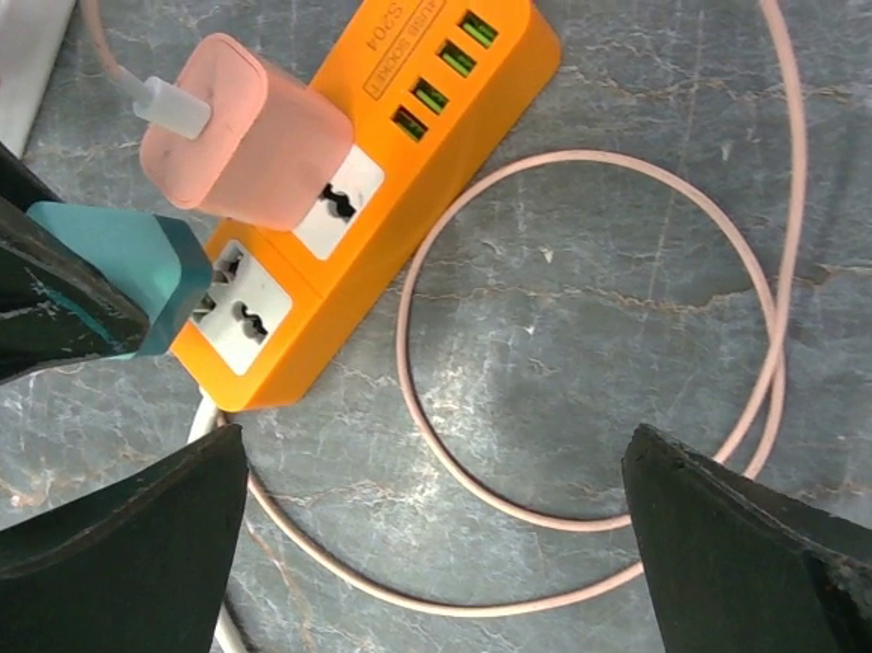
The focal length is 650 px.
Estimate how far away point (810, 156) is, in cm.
17.4
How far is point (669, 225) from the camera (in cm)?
19.0
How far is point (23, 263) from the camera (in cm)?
13.9
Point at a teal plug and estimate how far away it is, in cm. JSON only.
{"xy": [141, 248], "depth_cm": 17.5}
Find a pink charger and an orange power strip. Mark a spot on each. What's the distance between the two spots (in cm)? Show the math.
Pink charger: at (246, 174), depth: about 16.9 cm
Orange power strip: at (438, 68), depth: about 18.1 cm
Gap across the image: about 6.0 cm
Depth gap = 18.1 - 16.9 = 1.2 cm
Straight-line distance = sqrt(gap across the image^2 + depth gap^2) = sqrt(6.0^2 + 1.2^2) = 6.1 cm
